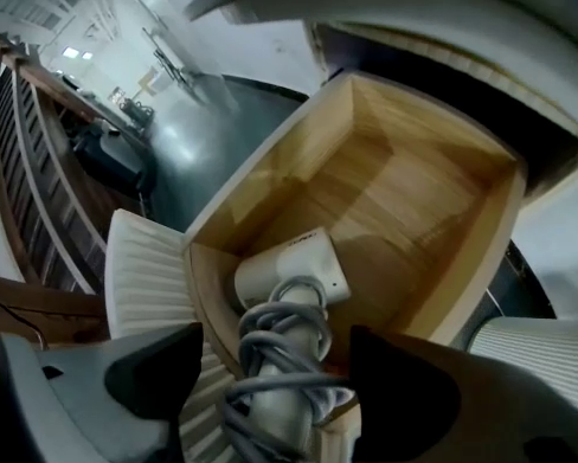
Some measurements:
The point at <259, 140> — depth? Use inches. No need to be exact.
42 in
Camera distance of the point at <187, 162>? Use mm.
1181 mm
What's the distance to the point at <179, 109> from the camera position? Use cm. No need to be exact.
156 cm
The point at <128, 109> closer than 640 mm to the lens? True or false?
False
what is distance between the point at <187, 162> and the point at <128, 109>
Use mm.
1498 mm
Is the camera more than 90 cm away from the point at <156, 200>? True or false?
True
